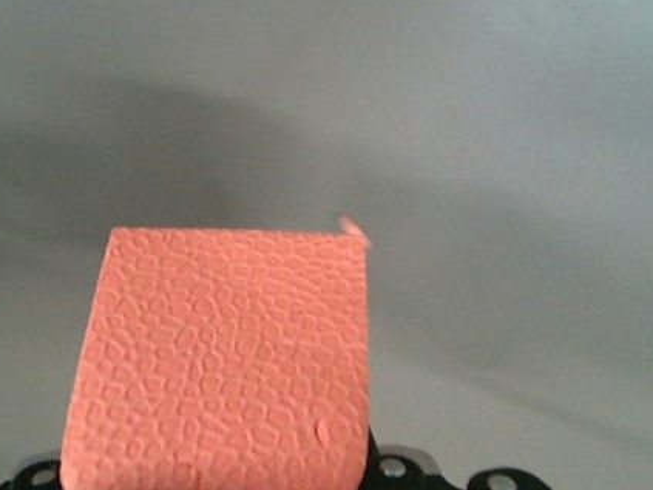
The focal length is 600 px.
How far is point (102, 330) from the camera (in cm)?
12.0
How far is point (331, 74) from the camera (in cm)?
23.0
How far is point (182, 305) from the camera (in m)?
0.12
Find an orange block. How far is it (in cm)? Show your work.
Position in the image: (221, 387)
Opposite edges: (81, 359), (366, 372)
Size in pixels = sqrt((366 - 81)**2 + (372 - 359)**2) = 285 px
Actual size ~ 5.6 cm
Distance from the camera = focal length * actual size / size in pixels = 600 * 5.6 / 285 = 11.8 cm
